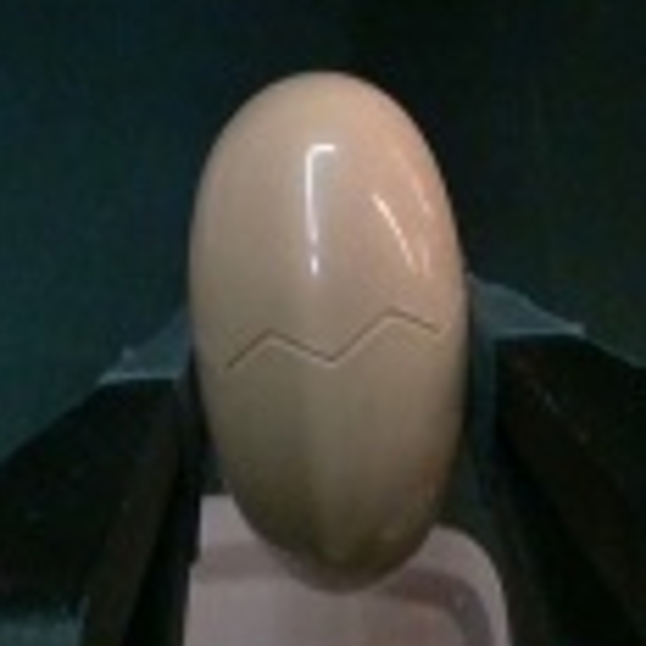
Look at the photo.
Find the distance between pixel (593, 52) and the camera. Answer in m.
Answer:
0.445
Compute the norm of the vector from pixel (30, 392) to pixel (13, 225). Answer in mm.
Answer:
51
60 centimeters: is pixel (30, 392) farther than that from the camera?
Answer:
no
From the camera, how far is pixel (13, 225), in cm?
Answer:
32.2
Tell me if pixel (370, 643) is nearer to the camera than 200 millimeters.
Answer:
no
